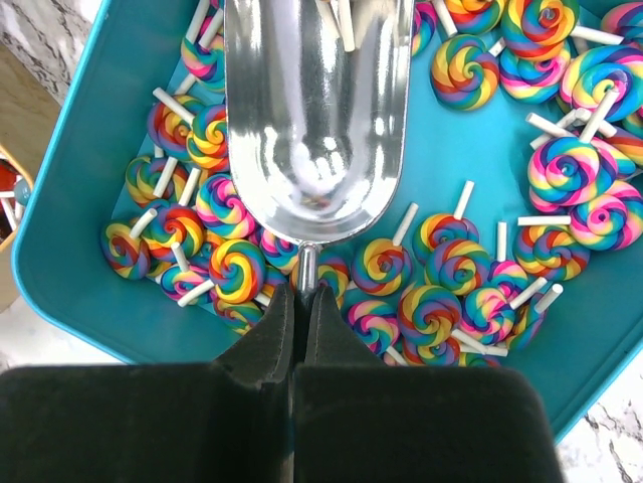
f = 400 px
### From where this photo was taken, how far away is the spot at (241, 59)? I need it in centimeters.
11.3 cm

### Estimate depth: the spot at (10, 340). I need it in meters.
0.201 m

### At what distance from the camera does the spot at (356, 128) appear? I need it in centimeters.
11.8 cm

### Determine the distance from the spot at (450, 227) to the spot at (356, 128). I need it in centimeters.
7.4 cm

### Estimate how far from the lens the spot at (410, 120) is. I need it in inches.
6.4 in

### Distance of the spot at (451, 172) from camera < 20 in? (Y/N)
Y

